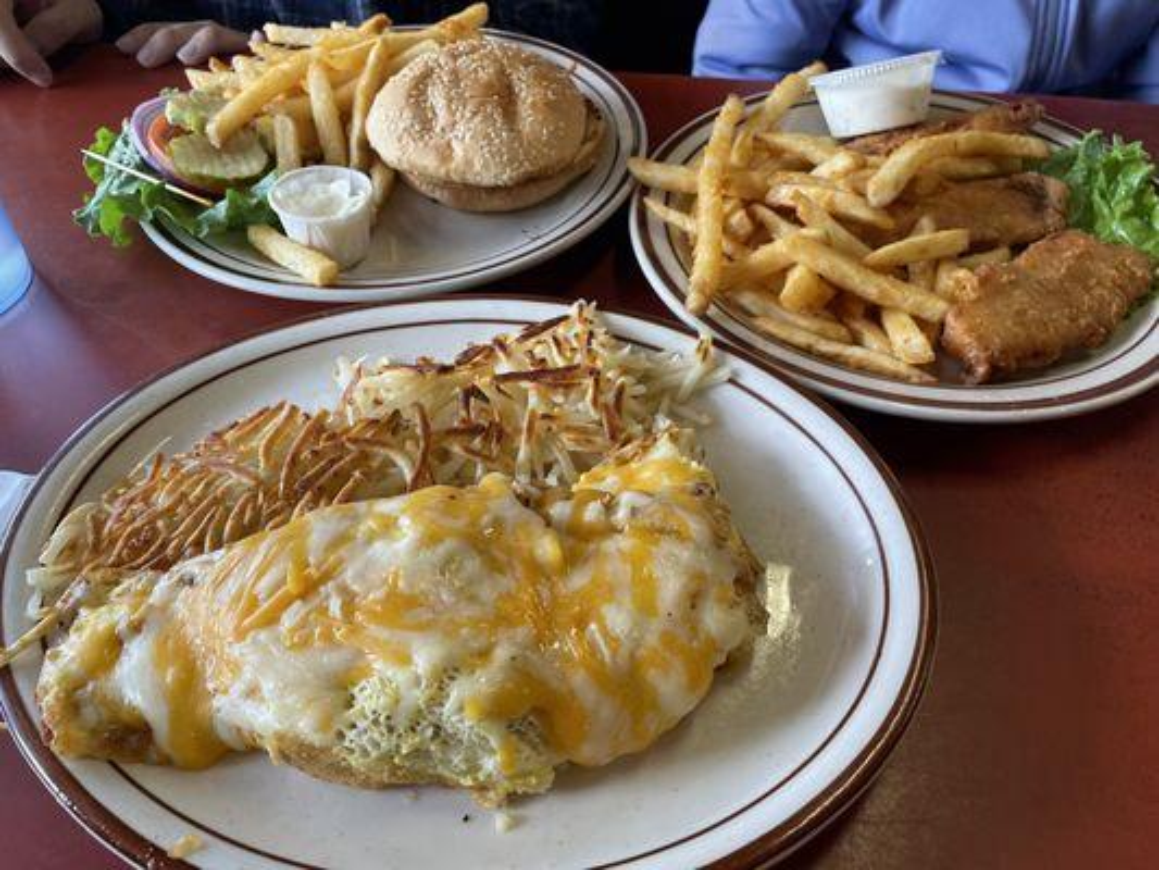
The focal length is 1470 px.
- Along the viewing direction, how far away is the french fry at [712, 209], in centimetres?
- About 65.2 cm
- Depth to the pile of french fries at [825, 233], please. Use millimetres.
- About 642 mm
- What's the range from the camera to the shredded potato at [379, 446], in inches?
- About 21.8 in
